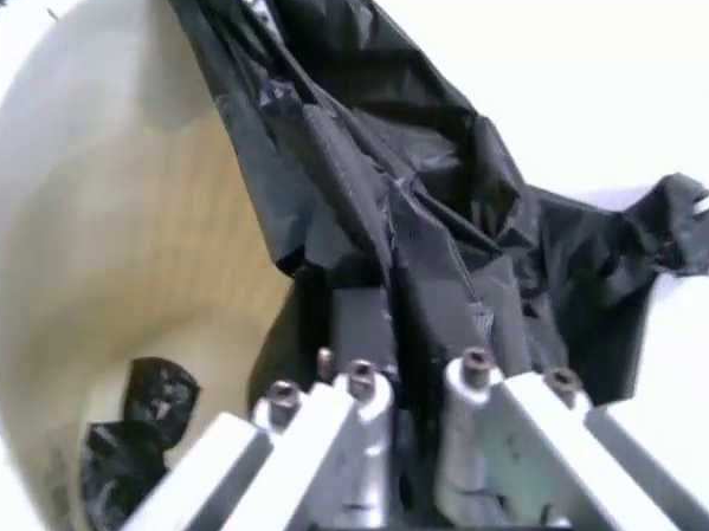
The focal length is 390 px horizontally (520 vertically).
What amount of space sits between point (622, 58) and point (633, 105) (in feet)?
0.122

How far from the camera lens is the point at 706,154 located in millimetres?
354

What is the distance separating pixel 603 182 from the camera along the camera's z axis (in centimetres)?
39.5

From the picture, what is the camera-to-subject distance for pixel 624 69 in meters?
0.382

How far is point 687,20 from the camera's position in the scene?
35.7 centimetres

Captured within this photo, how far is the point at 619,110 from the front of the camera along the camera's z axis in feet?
1.263

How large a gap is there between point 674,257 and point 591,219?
0.230 feet

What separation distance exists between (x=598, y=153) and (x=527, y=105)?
0.081 metres

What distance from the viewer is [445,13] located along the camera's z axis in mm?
465

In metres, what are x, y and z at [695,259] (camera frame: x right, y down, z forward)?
(0.291, -0.004, 0.330)

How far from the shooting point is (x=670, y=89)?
1.196ft

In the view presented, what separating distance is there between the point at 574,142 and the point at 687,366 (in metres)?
0.193

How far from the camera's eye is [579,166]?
40.5 cm

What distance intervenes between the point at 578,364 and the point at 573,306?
0.142 ft

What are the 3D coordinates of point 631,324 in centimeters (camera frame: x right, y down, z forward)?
(25.9, 4.2, 36.2)

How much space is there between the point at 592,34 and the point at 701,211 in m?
0.164

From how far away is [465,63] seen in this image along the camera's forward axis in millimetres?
456

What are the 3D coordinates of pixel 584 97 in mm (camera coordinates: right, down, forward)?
(237, -130, 400)
